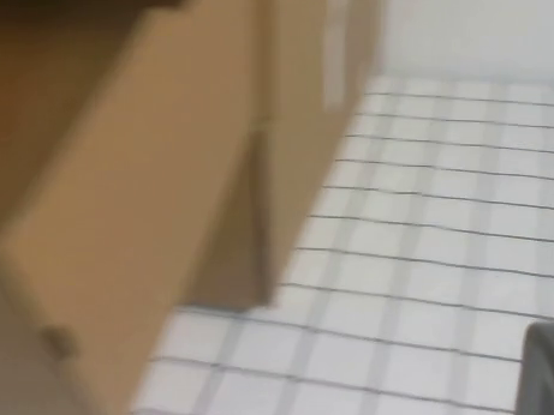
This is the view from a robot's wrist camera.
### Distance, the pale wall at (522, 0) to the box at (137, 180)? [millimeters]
497 millimeters

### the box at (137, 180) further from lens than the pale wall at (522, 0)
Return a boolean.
false

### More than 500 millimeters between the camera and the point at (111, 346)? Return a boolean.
false

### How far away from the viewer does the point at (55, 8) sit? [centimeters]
47.2 centimeters

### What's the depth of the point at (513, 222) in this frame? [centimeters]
53.0 centimeters

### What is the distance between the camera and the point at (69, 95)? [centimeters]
41.8 centimeters

